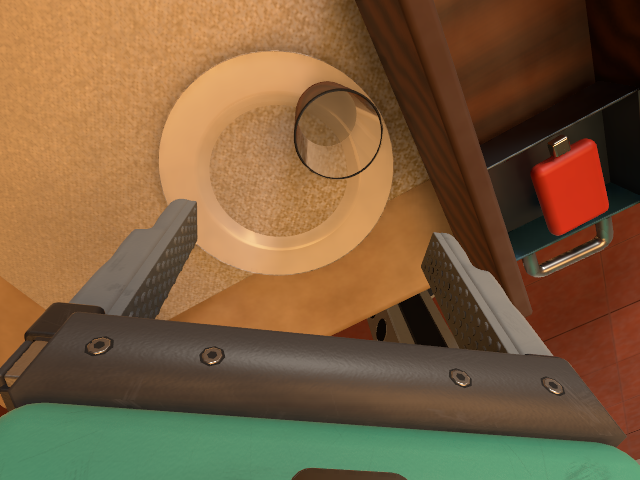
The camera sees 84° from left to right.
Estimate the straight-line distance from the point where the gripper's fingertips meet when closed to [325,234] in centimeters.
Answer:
28.5

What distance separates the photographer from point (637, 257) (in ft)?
5.560

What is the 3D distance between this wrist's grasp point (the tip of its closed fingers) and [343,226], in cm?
28.2

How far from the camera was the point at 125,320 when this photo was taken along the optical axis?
73 millimetres

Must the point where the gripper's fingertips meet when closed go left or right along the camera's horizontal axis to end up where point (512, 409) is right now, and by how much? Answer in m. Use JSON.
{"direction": "right", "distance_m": 0.039}

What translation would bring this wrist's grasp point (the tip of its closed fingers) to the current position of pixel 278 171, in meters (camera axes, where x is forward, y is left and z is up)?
(0.245, 0.045, 0.076)

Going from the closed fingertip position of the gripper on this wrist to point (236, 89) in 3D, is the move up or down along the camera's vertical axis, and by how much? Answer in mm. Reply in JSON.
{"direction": "up", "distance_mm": 146}

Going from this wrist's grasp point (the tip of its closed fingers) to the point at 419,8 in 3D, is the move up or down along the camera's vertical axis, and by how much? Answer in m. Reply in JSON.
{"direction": "up", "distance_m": 0.145}

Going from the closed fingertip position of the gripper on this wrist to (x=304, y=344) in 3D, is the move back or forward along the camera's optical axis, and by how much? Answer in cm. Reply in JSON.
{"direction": "back", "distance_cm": 8.9}

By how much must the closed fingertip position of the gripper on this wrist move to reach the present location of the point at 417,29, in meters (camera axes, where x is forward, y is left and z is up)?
(0.068, -0.065, 0.135)

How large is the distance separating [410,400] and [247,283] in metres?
0.441

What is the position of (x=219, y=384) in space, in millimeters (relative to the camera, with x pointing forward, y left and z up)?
(64, 18, -26)

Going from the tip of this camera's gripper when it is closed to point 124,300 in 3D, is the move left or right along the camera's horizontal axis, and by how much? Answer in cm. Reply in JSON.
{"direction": "left", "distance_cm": 5.1}

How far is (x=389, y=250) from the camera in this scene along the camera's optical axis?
1.601ft

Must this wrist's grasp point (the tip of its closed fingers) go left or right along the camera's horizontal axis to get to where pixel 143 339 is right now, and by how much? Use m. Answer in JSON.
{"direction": "left", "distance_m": 0.032}

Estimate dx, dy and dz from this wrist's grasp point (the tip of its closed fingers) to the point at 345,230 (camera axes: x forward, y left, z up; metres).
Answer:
(0.282, -0.034, 0.010)

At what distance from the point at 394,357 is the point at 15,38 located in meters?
0.433

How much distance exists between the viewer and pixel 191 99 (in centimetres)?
35.3

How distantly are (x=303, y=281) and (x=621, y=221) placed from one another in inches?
68.24

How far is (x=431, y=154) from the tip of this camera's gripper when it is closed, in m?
0.240
